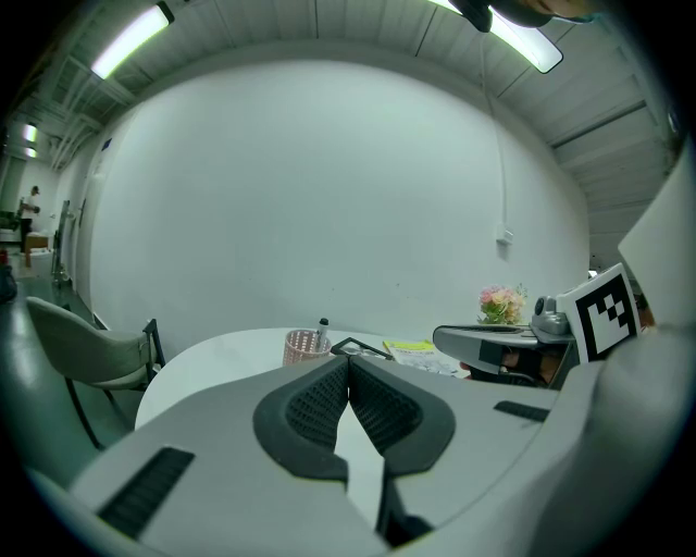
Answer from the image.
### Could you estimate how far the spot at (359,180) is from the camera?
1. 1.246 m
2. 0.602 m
2

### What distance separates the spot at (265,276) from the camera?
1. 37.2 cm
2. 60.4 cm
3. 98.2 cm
2

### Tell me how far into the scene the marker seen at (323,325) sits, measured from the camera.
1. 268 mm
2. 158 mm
1

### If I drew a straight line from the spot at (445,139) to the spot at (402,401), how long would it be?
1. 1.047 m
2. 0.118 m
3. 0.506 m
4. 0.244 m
1

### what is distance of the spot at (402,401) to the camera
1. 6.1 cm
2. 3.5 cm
1

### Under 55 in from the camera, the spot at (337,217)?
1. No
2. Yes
2

